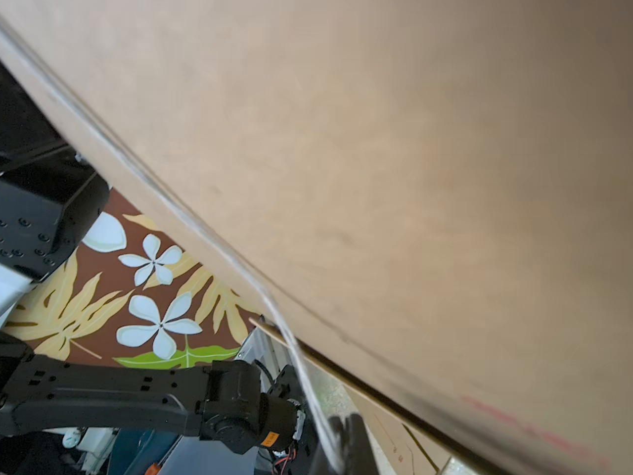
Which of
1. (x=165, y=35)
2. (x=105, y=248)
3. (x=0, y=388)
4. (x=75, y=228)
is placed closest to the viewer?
(x=165, y=35)

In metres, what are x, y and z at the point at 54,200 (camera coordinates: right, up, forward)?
(-0.169, 0.022, 0.230)

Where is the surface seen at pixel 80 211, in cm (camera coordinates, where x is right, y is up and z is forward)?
(-16.9, 1.8, 25.5)

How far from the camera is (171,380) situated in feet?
1.337

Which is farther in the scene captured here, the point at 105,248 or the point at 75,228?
the point at 105,248

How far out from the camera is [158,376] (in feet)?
1.337

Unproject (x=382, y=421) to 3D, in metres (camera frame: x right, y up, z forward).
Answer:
(0.076, -0.195, 0.371)

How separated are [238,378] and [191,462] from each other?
1.321 feet

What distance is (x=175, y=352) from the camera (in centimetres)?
72.1

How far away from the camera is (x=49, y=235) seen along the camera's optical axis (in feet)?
0.785

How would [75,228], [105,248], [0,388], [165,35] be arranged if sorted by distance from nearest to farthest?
[165,35], [75,228], [0,388], [105,248]

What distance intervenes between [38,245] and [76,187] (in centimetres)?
4.4

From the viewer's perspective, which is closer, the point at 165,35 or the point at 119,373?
the point at 165,35

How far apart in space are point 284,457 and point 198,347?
1.158ft

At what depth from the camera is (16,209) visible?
0.228 meters

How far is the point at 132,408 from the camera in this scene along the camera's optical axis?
1.251 feet

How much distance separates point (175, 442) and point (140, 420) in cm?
50.1

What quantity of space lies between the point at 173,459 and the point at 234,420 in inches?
19.29

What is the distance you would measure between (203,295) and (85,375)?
319 mm

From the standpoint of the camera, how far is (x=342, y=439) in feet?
0.254

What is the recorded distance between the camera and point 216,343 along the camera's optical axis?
0.748 metres

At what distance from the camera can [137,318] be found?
675 mm

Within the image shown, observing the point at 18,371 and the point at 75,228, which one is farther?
the point at 18,371
